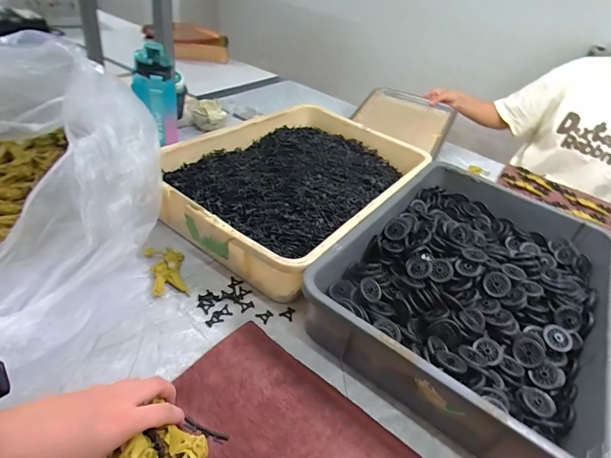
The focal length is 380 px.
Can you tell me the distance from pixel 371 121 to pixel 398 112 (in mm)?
84

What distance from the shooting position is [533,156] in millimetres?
1161

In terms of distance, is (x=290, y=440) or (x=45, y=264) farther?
(x=45, y=264)

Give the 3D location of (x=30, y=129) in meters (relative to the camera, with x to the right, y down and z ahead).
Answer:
(-0.446, -0.162, 0.609)

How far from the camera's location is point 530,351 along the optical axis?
0.51 m

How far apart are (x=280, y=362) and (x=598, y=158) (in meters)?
1.06

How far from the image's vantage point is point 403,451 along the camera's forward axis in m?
0.42

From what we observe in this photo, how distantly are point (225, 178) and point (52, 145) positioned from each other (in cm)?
37.8

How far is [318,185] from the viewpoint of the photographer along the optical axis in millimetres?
712

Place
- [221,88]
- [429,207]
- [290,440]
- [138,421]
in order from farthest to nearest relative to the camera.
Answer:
[221,88], [429,207], [290,440], [138,421]

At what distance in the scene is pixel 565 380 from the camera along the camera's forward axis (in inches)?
19.58

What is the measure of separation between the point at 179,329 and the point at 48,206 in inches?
9.04

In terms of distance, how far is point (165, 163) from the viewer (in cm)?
67.3

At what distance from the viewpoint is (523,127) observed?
1.17 meters

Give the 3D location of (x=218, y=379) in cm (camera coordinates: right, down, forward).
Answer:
(-10.2, 17.8, 44.4)

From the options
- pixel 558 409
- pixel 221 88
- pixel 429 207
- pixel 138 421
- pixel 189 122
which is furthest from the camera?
pixel 221 88

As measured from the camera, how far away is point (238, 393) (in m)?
0.44

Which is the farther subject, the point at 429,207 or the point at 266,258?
the point at 429,207

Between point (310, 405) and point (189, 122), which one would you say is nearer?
point (310, 405)

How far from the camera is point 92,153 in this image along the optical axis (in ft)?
1.63

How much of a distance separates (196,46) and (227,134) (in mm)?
792

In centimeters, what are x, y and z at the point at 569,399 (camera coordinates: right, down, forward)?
(32.8, 21.2, 46.7)

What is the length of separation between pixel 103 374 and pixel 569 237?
80.7 centimetres
